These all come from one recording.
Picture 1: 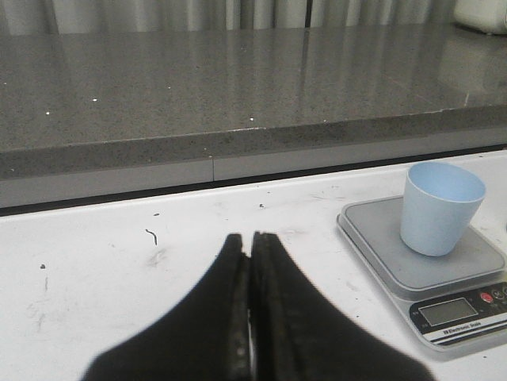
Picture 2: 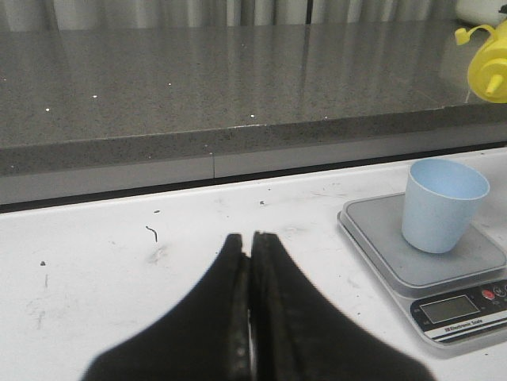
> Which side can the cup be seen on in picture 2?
right
